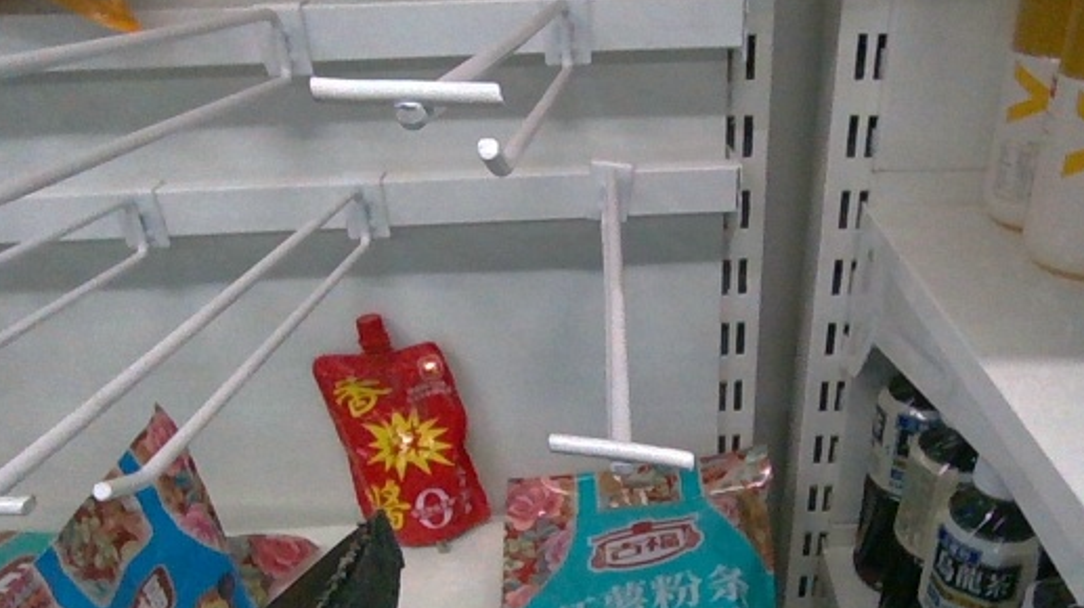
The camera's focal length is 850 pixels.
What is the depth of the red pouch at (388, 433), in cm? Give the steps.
Real size ~ 8.6 cm
Edge pixels: (346, 448), (461, 408)
Size in the image = sqrt((461 - 346)**2 + (448 - 408)**2) = 122 px
Depth = focal length * real size / size in the image = 850 * 8.6 / 122 = 59.9 cm
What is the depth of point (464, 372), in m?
0.592
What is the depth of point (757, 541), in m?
0.575
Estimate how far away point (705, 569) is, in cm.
53.1
